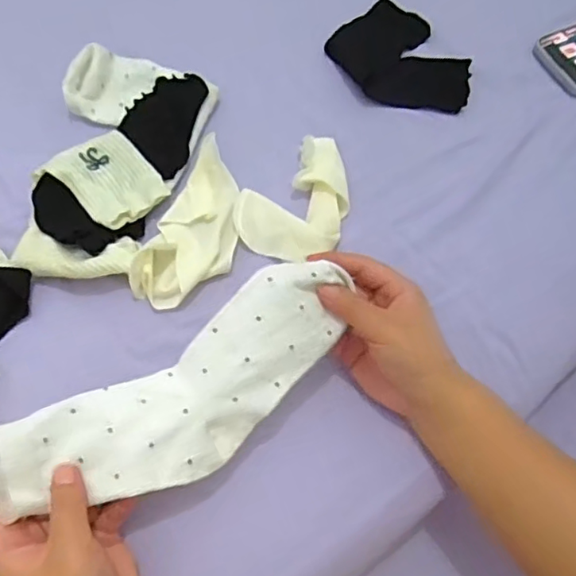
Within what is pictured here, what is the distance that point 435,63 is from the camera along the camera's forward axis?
0.56 meters

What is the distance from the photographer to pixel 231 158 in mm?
520

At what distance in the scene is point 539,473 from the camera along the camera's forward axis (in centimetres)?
34.8

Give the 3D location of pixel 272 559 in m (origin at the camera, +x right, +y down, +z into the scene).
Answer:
(-0.011, 0.197, 0.395)

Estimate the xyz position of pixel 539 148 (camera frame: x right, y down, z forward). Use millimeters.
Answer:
(222, -123, 494)

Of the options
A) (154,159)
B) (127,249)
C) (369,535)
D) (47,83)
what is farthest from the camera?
(47,83)

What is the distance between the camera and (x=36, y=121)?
0.56 meters

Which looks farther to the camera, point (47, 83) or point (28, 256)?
point (47, 83)

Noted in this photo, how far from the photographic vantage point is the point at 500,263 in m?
0.45

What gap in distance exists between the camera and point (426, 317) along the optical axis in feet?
1.26

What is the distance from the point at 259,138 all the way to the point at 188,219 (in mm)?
111

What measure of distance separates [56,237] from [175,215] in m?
0.09

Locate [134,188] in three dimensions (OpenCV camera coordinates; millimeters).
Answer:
(-125, -80, 480)

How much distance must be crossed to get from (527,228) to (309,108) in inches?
8.84

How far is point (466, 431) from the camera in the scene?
0.36 metres

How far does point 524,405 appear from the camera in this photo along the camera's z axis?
0.41 metres

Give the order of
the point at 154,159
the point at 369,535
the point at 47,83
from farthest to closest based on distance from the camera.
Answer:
the point at 47,83 → the point at 154,159 → the point at 369,535

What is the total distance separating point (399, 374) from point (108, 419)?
0.19 metres

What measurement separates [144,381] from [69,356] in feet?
0.32

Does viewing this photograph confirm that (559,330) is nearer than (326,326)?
No

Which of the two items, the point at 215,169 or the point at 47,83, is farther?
the point at 47,83

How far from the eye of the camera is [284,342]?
1.187 feet
